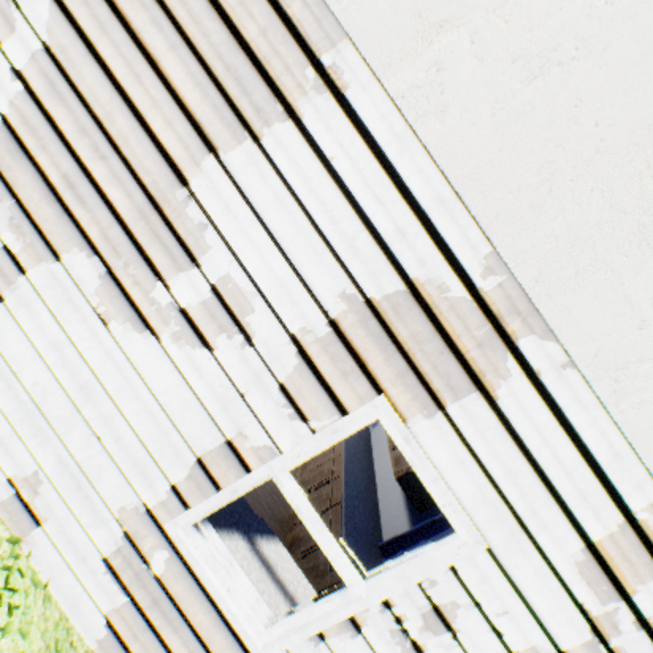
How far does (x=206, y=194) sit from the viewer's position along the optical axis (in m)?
2.74

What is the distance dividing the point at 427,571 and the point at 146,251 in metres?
2.46

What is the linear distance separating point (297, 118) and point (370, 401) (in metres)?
1.63

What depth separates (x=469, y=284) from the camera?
2.82 metres

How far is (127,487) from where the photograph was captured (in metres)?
3.18

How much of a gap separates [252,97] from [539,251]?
172 centimetres

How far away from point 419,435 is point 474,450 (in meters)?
0.31

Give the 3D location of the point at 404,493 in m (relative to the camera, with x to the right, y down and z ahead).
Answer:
(0.98, 2.16, 7.20)

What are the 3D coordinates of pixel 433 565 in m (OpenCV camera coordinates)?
(0.58, 1.34, 3.18)

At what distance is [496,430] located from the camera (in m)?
3.00

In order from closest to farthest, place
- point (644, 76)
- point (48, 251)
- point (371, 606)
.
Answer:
point (644, 76) < point (48, 251) < point (371, 606)

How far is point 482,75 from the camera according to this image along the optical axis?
2.57 m

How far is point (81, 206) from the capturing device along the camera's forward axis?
2781mm

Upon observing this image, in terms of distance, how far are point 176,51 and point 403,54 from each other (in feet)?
4.01

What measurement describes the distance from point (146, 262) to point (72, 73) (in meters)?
1.16

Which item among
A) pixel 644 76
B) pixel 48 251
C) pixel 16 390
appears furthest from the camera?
pixel 16 390

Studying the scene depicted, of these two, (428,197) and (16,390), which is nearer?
(428,197)

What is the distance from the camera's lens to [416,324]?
2.88 meters

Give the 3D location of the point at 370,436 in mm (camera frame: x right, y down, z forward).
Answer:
(767, 2050, 10213)

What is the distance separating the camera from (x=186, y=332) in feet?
9.63

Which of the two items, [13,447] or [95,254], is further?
[13,447]

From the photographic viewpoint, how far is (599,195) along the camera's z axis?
2.69 metres

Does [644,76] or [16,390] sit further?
[16,390]
